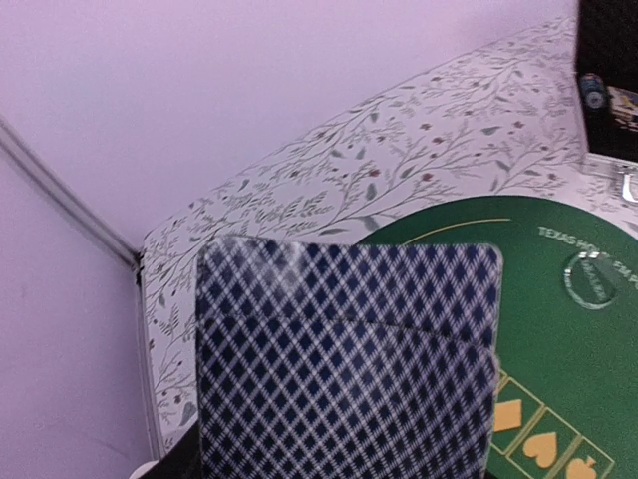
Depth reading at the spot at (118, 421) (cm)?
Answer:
34.2 cm.
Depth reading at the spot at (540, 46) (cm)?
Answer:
51.2 cm.
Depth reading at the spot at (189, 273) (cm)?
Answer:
46.8 cm.
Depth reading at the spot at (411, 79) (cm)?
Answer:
57.1 cm.
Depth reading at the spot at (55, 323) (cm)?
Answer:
33.5 cm.
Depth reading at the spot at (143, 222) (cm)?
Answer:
55.8 cm.
